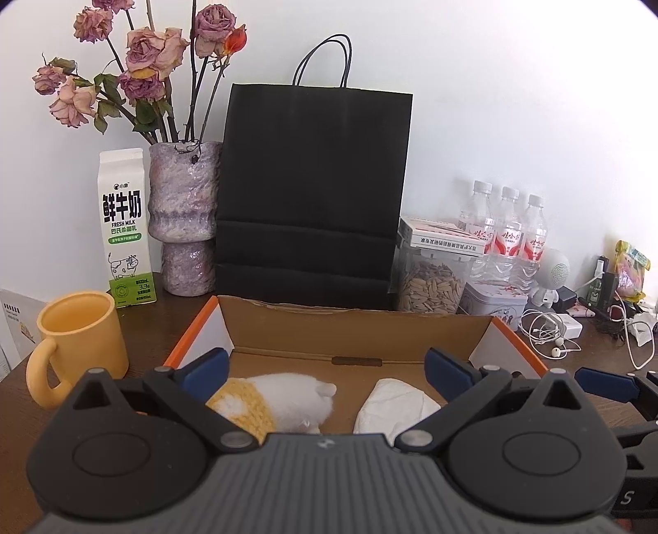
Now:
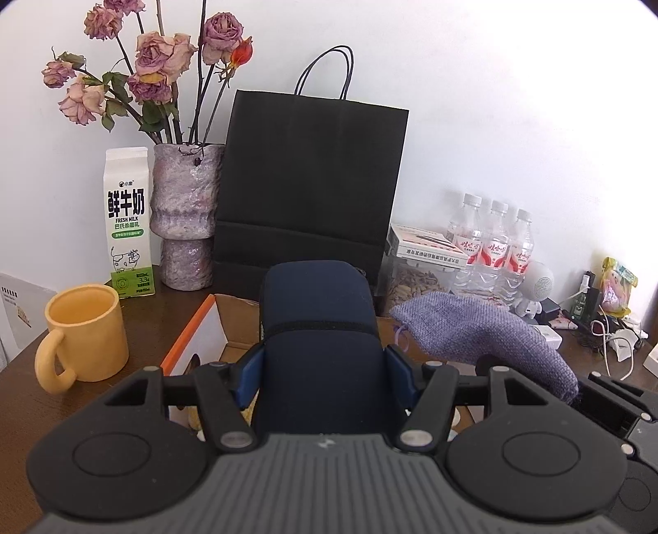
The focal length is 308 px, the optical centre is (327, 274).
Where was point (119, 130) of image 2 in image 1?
[113, 132]
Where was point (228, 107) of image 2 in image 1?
[225, 101]
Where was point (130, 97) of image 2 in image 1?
[123, 99]
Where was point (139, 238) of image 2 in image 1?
[137, 242]
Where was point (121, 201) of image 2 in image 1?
[117, 205]
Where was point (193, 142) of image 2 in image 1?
[190, 139]
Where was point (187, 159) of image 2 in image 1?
[184, 157]
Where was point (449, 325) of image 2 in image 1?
moved
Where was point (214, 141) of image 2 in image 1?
[211, 137]
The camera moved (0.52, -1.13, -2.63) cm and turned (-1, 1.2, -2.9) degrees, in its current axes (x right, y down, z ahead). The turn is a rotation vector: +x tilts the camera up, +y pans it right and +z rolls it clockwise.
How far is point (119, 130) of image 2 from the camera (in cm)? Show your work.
Same point in image 1: (113, 132)
Lens distortion: too large to triangulate
Depth by eye ≈ 47.0 cm
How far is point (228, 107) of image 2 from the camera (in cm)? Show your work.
Same point in image 1: (225, 101)
Lens distortion: too large to triangulate
Depth by eye ≈ 45.9 cm
